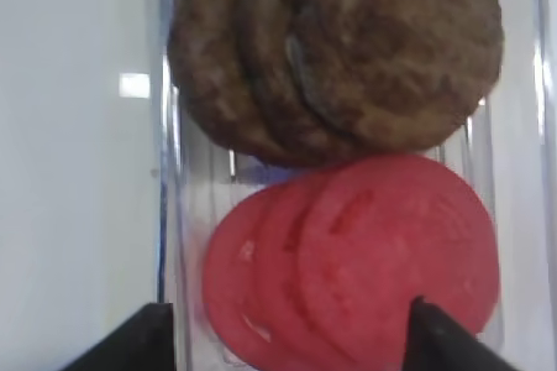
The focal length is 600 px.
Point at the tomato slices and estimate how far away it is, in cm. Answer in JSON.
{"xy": [355, 264], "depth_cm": 23.2}
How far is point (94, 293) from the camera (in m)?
0.262
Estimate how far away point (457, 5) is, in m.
0.225
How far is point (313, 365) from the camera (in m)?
0.237
